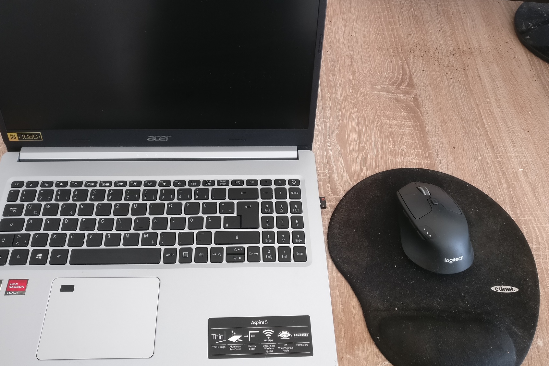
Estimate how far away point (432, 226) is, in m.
0.535
